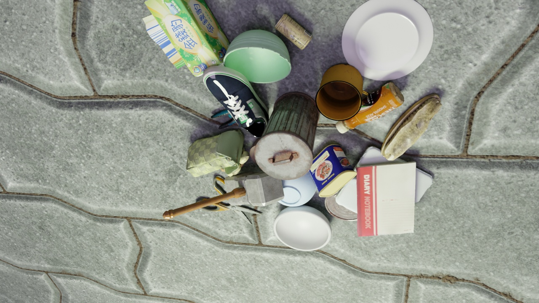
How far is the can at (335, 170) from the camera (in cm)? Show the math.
Opposite edges: (319, 152), (341, 188)
Actual size parallel to the image plane: about 11.1 cm
Size in the image = sqrt((341 - 319)^2 + (188 - 152)^2) = 42 px
Focal length: about 390 px
Depth = focal length * actual size / size in the image = 390 * 11.1 / 42 = 103.1 cm
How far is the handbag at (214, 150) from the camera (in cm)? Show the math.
Opposite edges: (187, 156), (248, 156)
Actual size parallel to the image plane: about 17.1 cm
Size in the image = 248 - 187 = 61 px
Depth = focal length * actual size / size in the image = 390 * 17.1 / 61 = 109.3 cm
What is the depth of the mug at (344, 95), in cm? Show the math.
Opposite edges: (341, 63), (341, 120)
Actual size parallel to the image plane: about 13.0 cm
Size in the image = 120 - 63 = 57 px
Depth = focal length * actual size / size in the image = 390 * 13.0 / 57 = 88.9 cm
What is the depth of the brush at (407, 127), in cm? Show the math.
Opposite edges: (438, 95), (383, 156)
Actual size parallel to the image plane: about 19.5 cm
Size in the image = sqrt((438 - 383)^2 + (156 - 95)^2) = 82 px
Depth = focal length * actual size / size in the image = 390 * 19.5 / 82 = 92.7 cm
